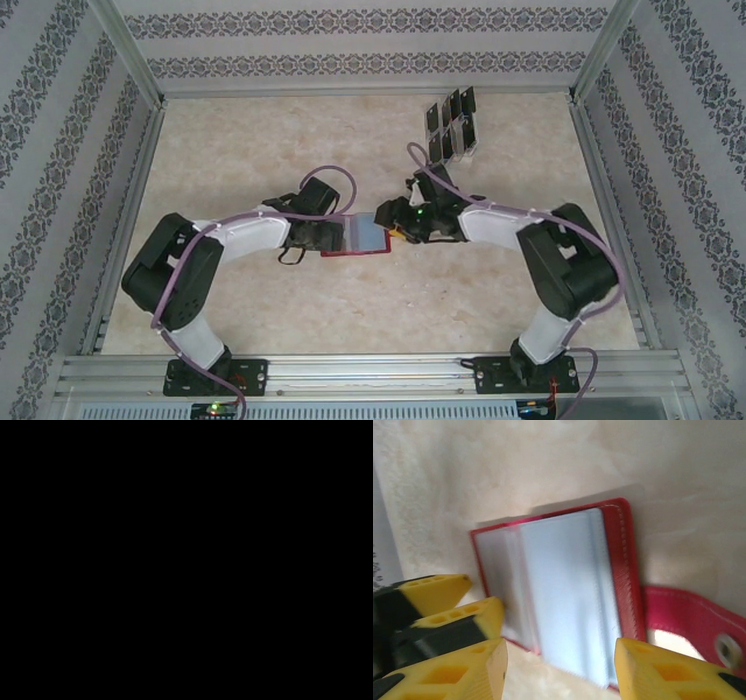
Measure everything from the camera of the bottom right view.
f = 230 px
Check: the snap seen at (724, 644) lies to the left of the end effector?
No.

